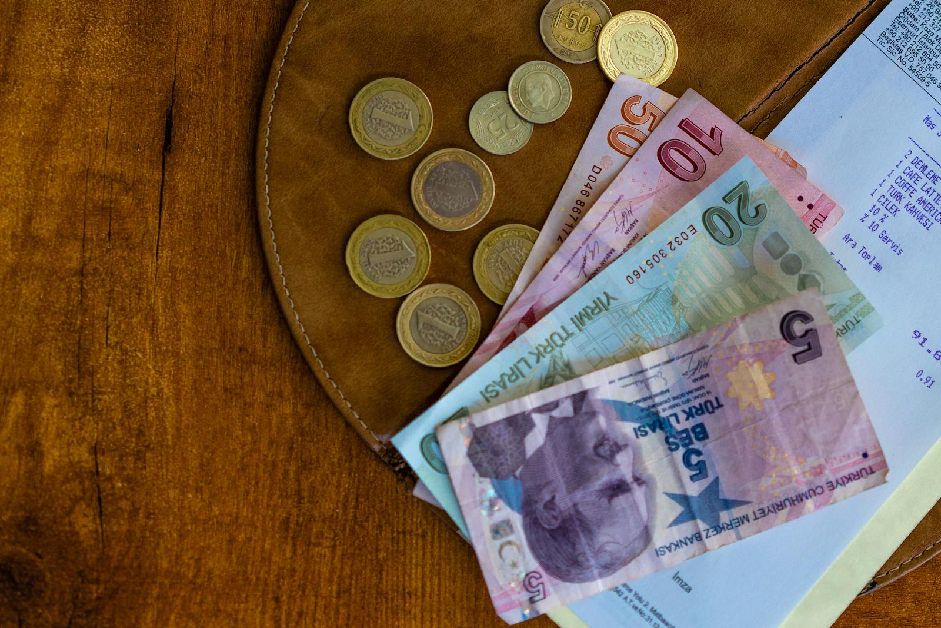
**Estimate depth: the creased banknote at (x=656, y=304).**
27.0 centimeters

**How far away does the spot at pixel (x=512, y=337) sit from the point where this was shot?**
26.7 centimeters

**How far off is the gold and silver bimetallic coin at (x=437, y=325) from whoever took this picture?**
26.6 centimeters

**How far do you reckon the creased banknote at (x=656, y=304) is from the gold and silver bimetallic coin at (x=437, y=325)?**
6.8 centimeters

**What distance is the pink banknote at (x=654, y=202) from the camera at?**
27.6 centimeters

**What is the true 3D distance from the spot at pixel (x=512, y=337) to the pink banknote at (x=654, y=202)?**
6.3 centimeters

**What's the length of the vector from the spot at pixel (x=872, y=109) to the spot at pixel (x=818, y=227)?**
4.5 centimeters

